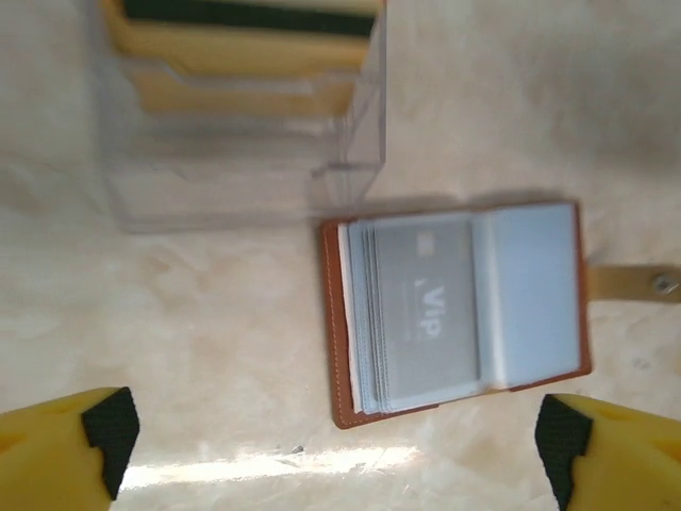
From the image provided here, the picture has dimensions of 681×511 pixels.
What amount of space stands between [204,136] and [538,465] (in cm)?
25.8

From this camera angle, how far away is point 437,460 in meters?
0.226

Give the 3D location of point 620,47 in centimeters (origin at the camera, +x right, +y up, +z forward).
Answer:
(18.3, 13.5, 26.4)

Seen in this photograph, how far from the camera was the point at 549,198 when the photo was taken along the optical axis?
24.8 centimetres

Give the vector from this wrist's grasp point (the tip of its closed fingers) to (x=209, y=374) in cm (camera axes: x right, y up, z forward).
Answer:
(-5.7, -1.8, 9.6)

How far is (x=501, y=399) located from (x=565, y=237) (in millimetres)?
99

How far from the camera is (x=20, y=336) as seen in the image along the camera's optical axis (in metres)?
0.168

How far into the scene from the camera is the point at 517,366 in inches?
8.85

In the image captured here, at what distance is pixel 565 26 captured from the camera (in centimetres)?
25.1

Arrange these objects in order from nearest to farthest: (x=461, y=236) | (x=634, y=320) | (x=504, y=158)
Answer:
1. (x=461, y=236)
2. (x=504, y=158)
3. (x=634, y=320)

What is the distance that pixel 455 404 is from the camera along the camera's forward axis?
0.752 feet

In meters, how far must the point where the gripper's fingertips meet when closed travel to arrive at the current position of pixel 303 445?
0.124

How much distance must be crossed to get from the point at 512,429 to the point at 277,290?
0.160m

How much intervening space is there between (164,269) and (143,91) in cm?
7.4

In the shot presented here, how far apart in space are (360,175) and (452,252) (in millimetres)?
61

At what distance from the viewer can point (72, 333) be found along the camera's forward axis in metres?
0.173

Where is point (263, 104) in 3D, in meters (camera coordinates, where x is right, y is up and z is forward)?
(-0.029, 0.065, 0.176)

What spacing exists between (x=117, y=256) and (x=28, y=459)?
0.128m

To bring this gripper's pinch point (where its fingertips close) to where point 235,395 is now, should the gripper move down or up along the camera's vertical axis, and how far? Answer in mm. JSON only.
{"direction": "down", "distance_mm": 29}

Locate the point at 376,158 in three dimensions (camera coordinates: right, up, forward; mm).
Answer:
(22, 51, 214)

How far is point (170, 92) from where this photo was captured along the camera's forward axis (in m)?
0.157

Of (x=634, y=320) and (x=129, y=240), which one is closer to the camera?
(x=129, y=240)

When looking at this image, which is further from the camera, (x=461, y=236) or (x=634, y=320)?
(x=634, y=320)

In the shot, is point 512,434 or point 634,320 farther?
point 634,320

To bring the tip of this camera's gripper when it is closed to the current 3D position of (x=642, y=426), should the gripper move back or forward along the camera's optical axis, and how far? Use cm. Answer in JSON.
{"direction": "back", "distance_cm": 2.0}

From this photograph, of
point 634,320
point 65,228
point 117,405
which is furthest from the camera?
point 634,320

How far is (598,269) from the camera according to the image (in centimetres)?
24.8
